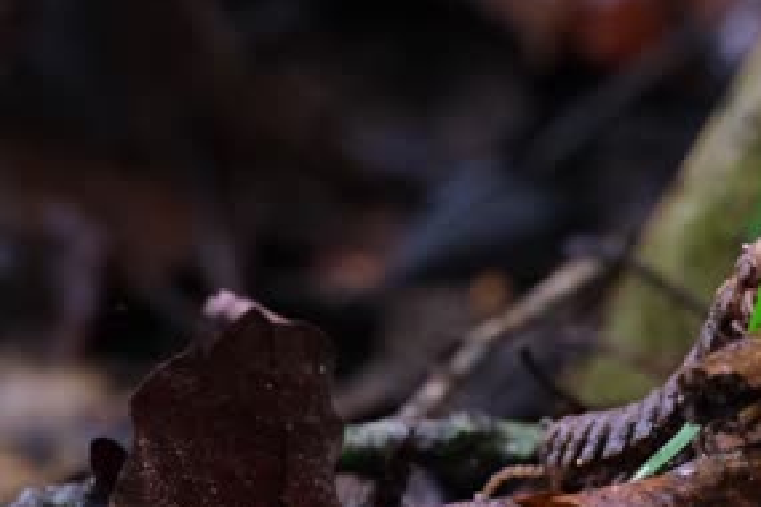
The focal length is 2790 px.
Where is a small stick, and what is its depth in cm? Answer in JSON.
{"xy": [497, 332], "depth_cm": 39.0}
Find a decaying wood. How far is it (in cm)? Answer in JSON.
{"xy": [706, 204], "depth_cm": 42.5}
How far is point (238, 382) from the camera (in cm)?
25.8
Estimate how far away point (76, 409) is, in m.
0.57
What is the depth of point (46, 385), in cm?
58.4
